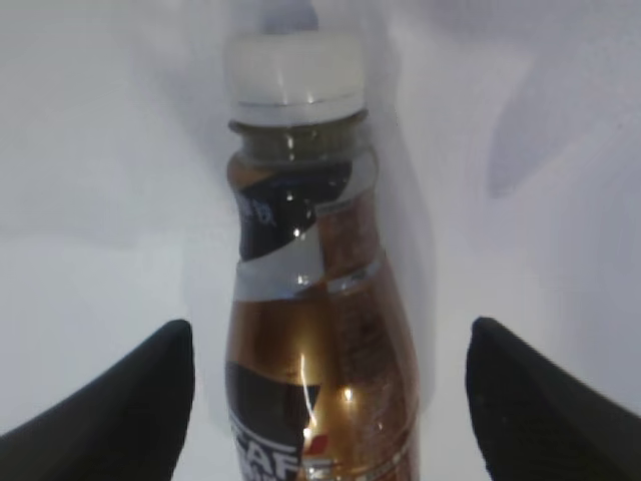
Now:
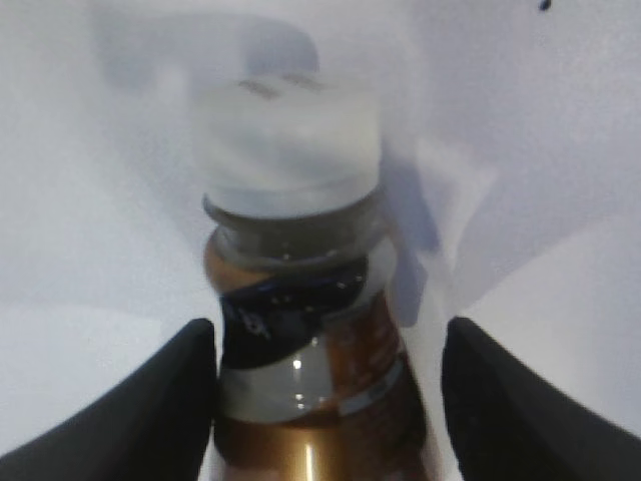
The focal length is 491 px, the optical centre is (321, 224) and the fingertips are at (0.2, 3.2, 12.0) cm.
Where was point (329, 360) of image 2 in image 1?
[320, 245]
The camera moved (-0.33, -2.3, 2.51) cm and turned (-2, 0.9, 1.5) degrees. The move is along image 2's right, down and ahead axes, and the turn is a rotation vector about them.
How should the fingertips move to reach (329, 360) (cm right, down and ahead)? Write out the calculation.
Same point in image 1: (320, 245)
Lens distortion: small
Without the rotation = (320, 245) rotated by (2, -0.9, -1.5) degrees = (313, 228)
Parallax in y = 228 - 360 = -132 px
Pixels from centre = 228 - 224 = 4 px
Depth = (focal length * move down - pixels from centre * move ahead) / parallax = (491 * (-2.3) - 4 * 2.51) / (-132) = (-1129.3 - 10.04) / (-132) = -1139.34 / (-132) = 8.6 cm
Right of the camera = (x - centre x) * depth / focal length = (329 - 321) * 8.6 / 491 = 0.1 cm
Down from the camera = (y - centre y) * depth / focal length = (360 - 224) * 8.6 / 491 = 2.4 cm
Offset = (right, down, depth) - fingertips = (0.1, 2.4, 8.6) - (0.2, 3.2, 12.0) = (-0.1, -0.8, -3.4) cm
Would closing now pinch that exact spot? no
